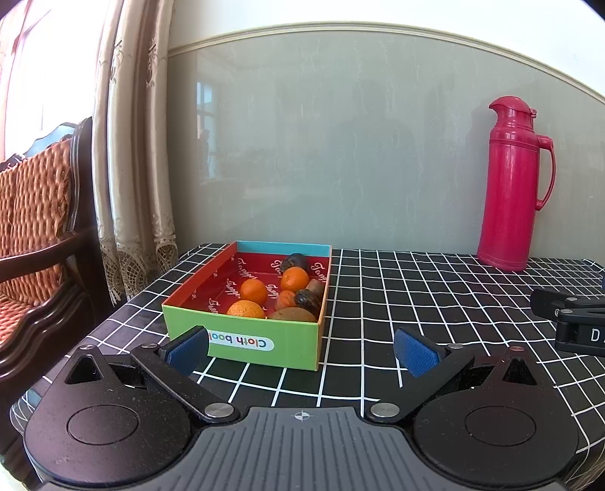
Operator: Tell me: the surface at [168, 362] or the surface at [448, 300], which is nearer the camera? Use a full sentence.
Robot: Looking at the surface at [168, 362] and the surface at [448, 300], the camera sits closer to the surface at [168, 362].
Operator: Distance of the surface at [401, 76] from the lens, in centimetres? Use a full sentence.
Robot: In this image, the depth of the surface at [401, 76] is roughly 52.6 centimetres.
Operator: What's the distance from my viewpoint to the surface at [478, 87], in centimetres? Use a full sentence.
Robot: The camera is separated from the surface at [478, 87] by 49.4 centimetres.
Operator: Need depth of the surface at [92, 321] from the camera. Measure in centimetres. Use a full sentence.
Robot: Looking through the camera, the surface at [92, 321] is about 62.9 centimetres away.
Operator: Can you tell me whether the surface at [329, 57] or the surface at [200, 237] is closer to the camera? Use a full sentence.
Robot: Looking at the surface at [329, 57] and the surface at [200, 237], what sits nearer the lens is the surface at [329, 57].
